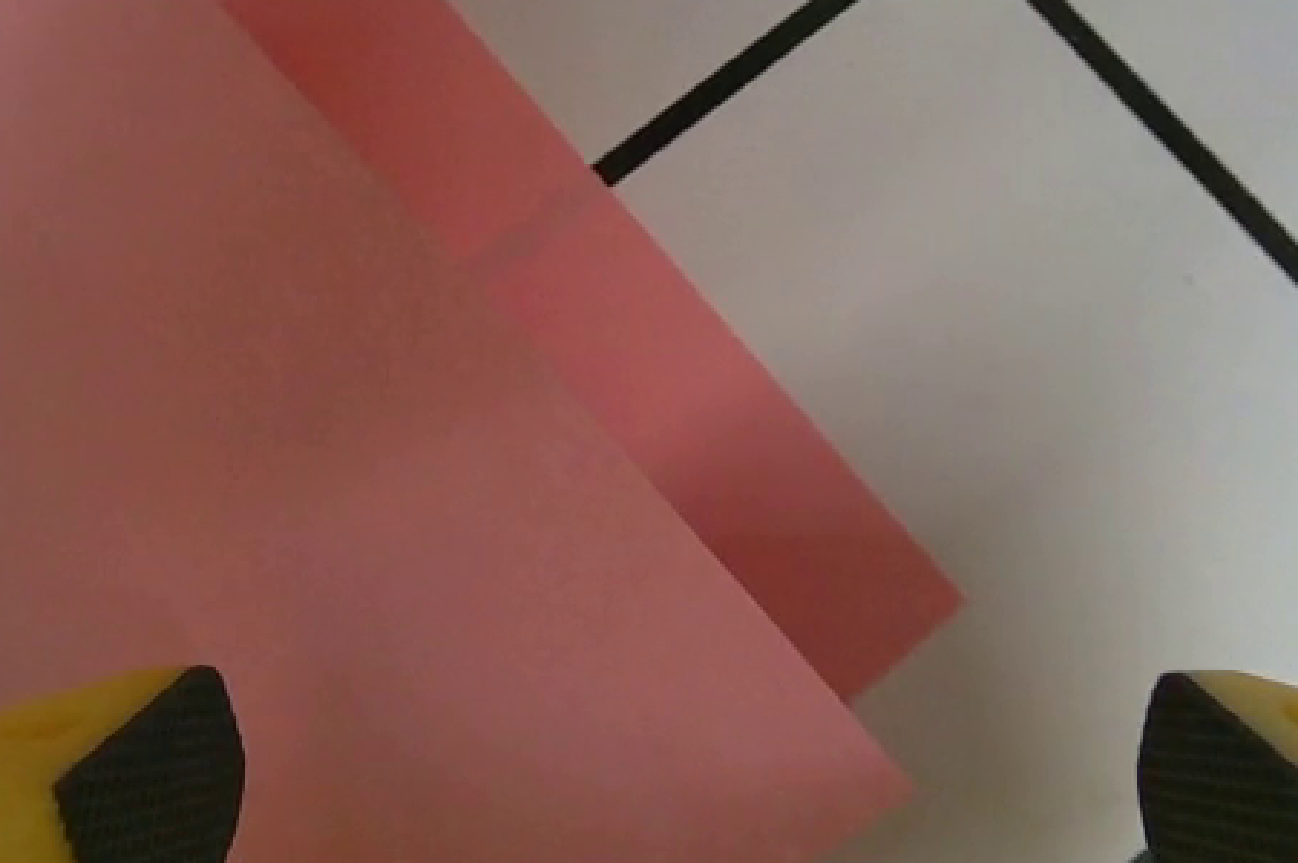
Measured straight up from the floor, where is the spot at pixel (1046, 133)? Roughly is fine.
Approx. 0 centimetres

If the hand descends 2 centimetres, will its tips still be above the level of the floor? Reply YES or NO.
YES

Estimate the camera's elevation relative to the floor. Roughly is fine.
Approx. 14 centimetres

